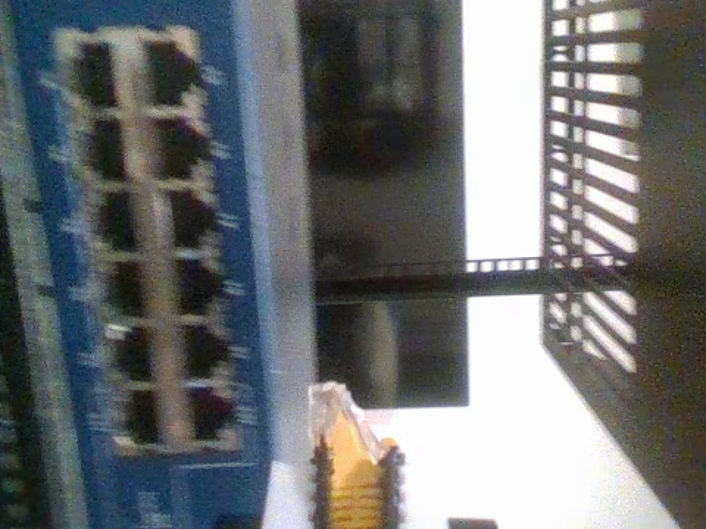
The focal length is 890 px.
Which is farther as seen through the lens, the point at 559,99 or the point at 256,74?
the point at 559,99

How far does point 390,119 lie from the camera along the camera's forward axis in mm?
2168

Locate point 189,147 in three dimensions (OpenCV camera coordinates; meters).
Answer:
(-0.032, -0.023, 0.176)

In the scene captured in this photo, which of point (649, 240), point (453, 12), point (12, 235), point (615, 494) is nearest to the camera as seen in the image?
point (12, 235)

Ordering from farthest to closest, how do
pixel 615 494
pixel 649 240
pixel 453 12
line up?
pixel 615 494
pixel 453 12
pixel 649 240

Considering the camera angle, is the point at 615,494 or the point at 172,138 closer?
the point at 172,138

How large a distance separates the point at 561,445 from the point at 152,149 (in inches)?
112.52

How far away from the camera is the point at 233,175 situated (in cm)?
17.8

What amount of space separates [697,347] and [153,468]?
0.759 ft

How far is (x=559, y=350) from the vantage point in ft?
1.897

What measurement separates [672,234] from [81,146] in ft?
0.870

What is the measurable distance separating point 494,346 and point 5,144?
2643mm

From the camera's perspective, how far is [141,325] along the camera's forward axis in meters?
0.184

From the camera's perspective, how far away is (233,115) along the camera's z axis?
0.175 meters

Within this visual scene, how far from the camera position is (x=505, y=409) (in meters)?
2.826

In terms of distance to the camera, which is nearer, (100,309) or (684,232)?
(100,309)

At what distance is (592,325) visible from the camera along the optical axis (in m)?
0.497

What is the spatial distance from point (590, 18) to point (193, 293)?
1.189 ft

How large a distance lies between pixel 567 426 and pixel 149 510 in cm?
280.4

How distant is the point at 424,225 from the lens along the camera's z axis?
2.234 meters

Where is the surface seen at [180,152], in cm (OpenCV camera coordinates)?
(-3.4, -2.2, 17.6)

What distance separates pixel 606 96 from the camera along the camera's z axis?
1.493 ft

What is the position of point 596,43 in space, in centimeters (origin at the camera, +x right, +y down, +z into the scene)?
(12.7, -11.5, 47.1)
